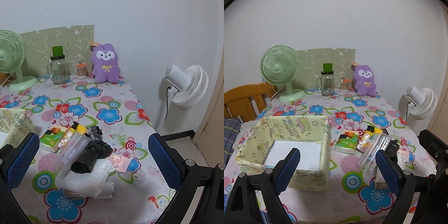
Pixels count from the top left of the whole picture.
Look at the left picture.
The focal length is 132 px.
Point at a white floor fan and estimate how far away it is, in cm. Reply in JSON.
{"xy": [186, 84], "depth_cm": 59.4}
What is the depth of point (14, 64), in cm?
52.0
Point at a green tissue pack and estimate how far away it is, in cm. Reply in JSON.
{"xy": [53, 138], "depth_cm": 29.9}
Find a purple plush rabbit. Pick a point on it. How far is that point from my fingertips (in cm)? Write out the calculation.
Where the fingertips would meet: at (94, 132), depth ≈ 12.9 cm
Purple plush rabbit: at (105, 63), depth ≈ 61.9 cm
Ahead = object depth - fingertip depth = 61.9 - 12.9 = 49.0 cm
Right of the fingertips ≈ 5.7 cm
Down from the fingertips ≈ -19.7 cm
Distance = sqrt(ahead^2 + right^2 + down^2) = sqrt(49.0^2 + 5.7^2 + (-19.7)^2) = 53.1 cm
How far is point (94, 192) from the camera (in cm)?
17.2
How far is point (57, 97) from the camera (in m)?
0.532
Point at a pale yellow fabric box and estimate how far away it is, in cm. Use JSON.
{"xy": [2, 121], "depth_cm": 30.1}
